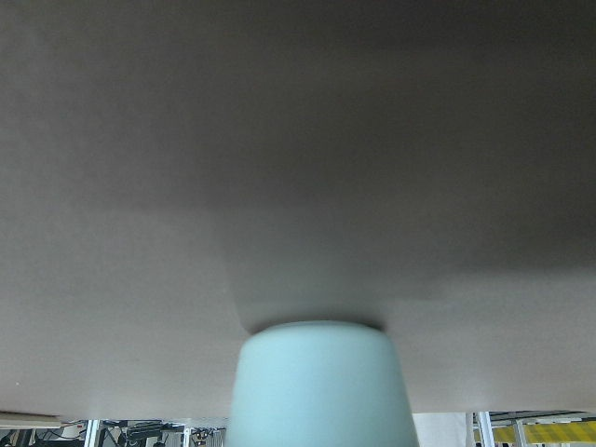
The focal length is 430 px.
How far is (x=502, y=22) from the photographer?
0.042 meters

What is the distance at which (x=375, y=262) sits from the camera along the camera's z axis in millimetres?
98

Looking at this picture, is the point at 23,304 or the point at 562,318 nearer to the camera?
the point at 23,304

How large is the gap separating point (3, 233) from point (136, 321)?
0.225ft

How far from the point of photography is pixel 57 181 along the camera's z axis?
0.065 meters

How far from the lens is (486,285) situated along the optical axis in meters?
0.115

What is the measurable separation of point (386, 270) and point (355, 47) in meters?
0.067

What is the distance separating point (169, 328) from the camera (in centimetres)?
15.2

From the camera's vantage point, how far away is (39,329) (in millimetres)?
149

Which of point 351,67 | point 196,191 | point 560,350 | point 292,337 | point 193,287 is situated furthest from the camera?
point 560,350

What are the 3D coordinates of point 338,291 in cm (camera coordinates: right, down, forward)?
(1.1, 1.8, 11.8)

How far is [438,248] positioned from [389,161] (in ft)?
0.118

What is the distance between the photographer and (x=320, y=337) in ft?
0.453

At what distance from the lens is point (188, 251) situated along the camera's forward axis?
0.091 metres

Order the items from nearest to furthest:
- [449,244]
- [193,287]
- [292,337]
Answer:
[449,244], [193,287], [292,337]

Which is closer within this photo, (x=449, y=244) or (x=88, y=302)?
(x=449, y=244)

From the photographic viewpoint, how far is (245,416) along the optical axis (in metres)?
0.133

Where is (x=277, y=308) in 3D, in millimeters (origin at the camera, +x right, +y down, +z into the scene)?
(-6, 25, 132)

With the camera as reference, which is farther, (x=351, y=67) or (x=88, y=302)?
(x=88, y=302)

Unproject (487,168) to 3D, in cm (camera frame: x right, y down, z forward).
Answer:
(2.8, -0.9, 6.4)

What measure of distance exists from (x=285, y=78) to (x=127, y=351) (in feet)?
0.572

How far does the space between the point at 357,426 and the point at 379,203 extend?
76 mm

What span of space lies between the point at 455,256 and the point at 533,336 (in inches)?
4.26
